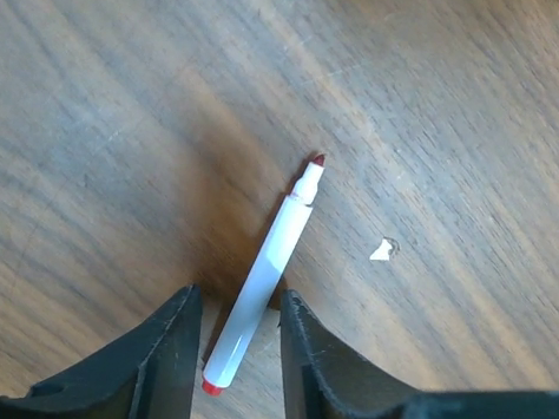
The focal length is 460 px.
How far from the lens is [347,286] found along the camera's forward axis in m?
0.153

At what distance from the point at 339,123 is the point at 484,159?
4.8 cm

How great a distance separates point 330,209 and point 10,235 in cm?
10.1

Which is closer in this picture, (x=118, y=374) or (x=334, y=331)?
(x=118, y=374)

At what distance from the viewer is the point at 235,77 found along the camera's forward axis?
0.442 feet

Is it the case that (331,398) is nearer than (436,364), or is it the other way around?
(331,398)

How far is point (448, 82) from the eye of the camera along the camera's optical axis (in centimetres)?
14.0

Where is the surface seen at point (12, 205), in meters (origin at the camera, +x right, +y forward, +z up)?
(-0.082, 0.138, 0.001)

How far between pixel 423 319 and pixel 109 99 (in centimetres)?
12.4

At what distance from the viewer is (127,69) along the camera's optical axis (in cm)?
13.2

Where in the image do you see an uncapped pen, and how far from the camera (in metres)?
[269, 274], 0.145 metres

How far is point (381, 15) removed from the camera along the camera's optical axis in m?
0.134

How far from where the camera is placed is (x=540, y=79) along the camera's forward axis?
142 mm

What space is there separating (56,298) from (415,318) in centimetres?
12.1

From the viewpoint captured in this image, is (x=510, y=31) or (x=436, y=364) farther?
(x=436, y=364)

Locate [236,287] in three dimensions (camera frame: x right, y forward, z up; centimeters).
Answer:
(-1.4, 15.0, -2.6)

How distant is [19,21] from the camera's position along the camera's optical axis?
0.415ft

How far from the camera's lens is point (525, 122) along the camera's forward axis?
0.145 m
